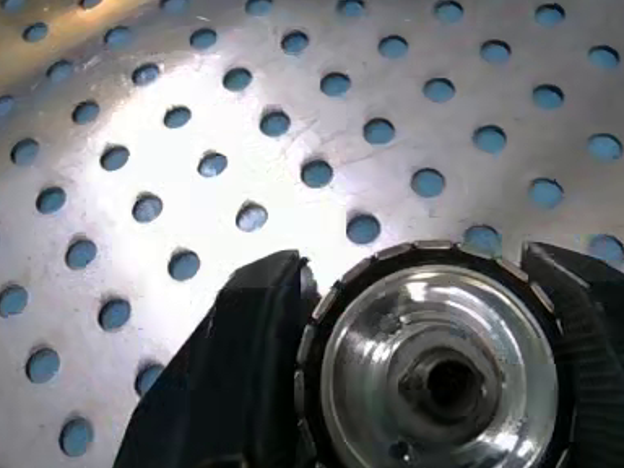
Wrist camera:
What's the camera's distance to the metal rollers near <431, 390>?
I'd say 3.3 inches.

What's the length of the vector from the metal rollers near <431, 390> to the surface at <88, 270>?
roughly 2.8 inches

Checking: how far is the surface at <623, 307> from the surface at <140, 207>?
Estimated: 3.6 inches.

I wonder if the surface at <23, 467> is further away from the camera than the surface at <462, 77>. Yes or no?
No

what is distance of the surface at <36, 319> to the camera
About 4.8 inches.

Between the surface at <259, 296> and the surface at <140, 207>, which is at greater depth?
That's the surface at <140, 207>.

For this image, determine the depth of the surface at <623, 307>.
The depth is 3.0 inches.

